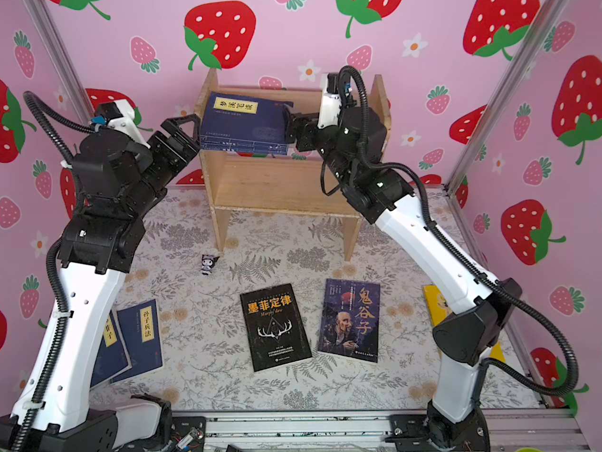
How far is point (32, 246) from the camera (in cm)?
81.5
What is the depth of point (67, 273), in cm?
41.3
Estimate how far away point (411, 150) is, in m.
1.166
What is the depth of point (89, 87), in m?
0.977
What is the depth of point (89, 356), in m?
0.412
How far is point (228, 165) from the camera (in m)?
1.000
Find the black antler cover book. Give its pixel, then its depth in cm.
(276, 333), 88.6 cm
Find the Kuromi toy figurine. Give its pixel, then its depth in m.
(207, 262), 1.010 m
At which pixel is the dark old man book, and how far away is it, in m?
(349, 323), 0.903 m
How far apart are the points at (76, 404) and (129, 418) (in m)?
0.195
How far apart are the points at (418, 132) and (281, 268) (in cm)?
62.2
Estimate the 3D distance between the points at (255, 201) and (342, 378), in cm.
48.6
